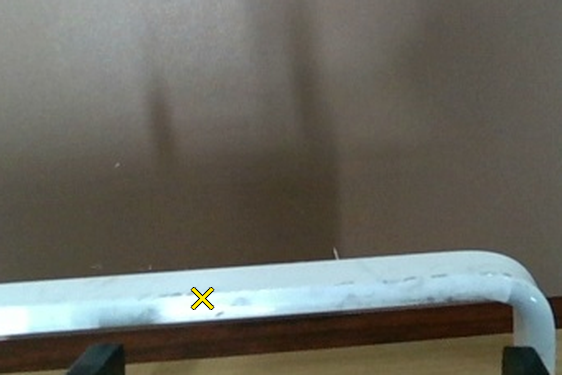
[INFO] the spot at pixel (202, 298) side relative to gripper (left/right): left
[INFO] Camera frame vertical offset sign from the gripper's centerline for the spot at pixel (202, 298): up
